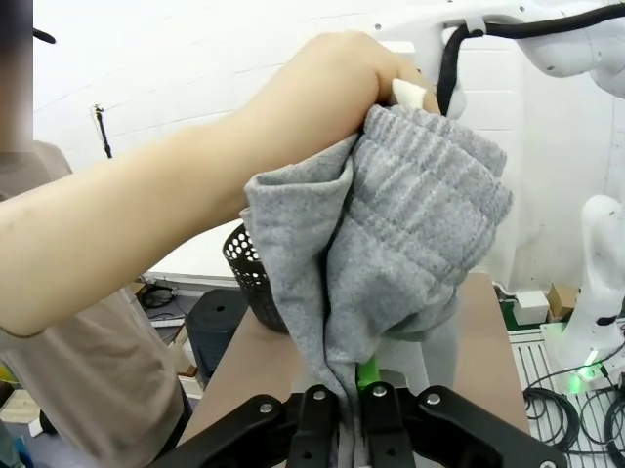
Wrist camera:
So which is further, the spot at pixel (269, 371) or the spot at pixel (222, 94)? spot at pixel (222, 94)
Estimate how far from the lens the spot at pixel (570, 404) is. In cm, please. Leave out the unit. 55.6
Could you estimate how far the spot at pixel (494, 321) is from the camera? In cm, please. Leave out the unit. 66.4
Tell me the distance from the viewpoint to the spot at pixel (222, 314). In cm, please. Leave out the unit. 128.2
